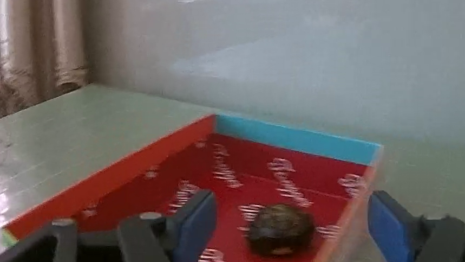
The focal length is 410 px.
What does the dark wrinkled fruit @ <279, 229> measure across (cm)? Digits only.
5.2
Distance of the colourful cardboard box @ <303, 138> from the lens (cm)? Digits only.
36.1
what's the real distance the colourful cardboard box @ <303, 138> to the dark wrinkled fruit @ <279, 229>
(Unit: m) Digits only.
0.108
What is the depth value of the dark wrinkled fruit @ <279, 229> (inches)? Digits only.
10.6
